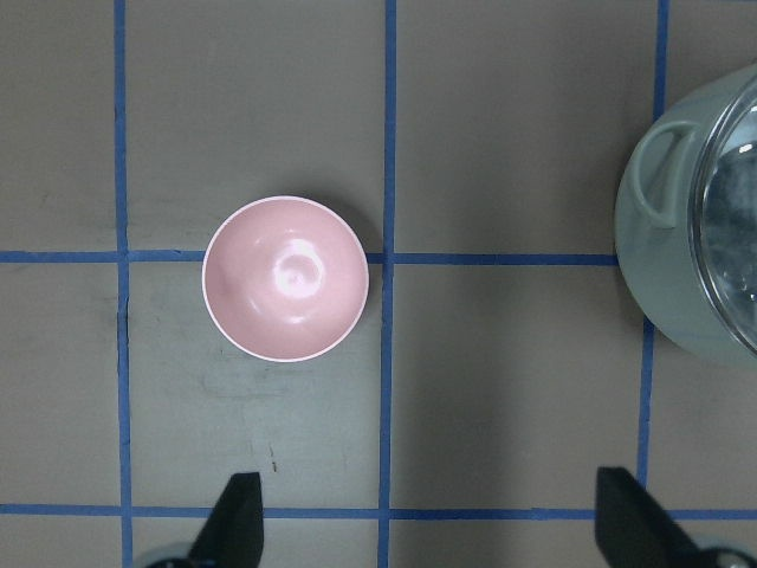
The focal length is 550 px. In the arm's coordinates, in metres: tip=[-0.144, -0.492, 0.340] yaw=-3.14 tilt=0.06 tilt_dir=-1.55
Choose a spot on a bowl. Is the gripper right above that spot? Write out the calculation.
Bowl: pixel (285, 266)
Going straight down, the gripper lands at: (396, 330)
Gap right in the image ≈ -0.099 m
Gap up in the image ≈ 0.058 m
Image right, in the arm's axes = (cos(yaw), sin(yaw)) = (cos(-3.14), sin(-3.14)) = (-1.000, -0.002)
Image up, in the arm's axes = (-sin(yaw), cos(yaw)) = (0.002, -1.000)
Move = gap right × image right + gap up × image up = -0.099 × (-1.000, -0.002) + 0.058 × (0.002, -1.000) = (0.099, -0.058) m
New position = tip + move = (-0.144, -0.492) + (0.099, -0.058) = (-0.045, -0.550) m
Distance to move = √(0.099² + (-0.058)²) = 0.115 m
Lined up (within 0.02 m)? 0.115 ≥ 0.02, so no
